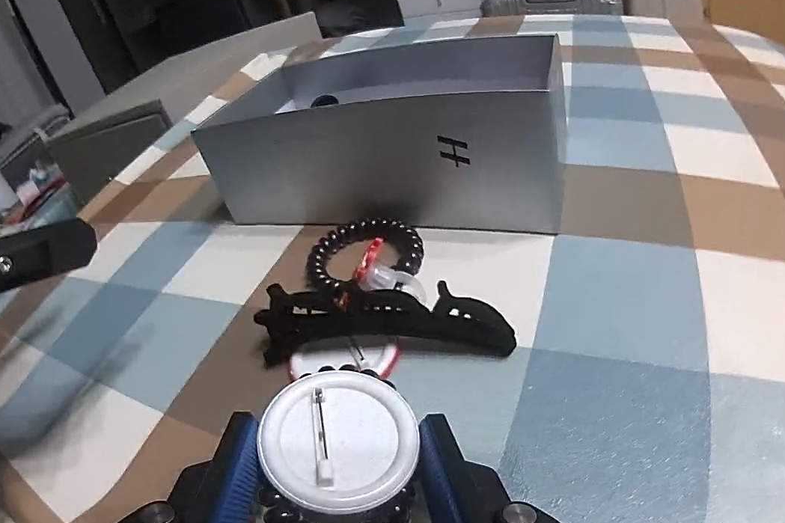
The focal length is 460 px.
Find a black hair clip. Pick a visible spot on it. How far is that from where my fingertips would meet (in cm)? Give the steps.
Where the fingertips would meet: at (344, 433), depth: about 12.9 cm
Black hair clip: at (296, 317), depth: about 16.4 cm
Forward = object depth - fingertip depth = 16.4 - 12.9 = 3.5 cm
Right of the fingertips: about -1.7 cm
Down from the fingertips: about -3.3 cm
Distance = sqrt(forward^2 + right^2 + down^2) = sqrt(3.5^2 + (-1.7)^2 + (-3.3)^2) = 5.1 cm
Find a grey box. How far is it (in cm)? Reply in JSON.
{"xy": [446, 132], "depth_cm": 16.8}
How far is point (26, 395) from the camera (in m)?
0.215
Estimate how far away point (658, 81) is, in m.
0.259
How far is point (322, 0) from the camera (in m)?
1.873
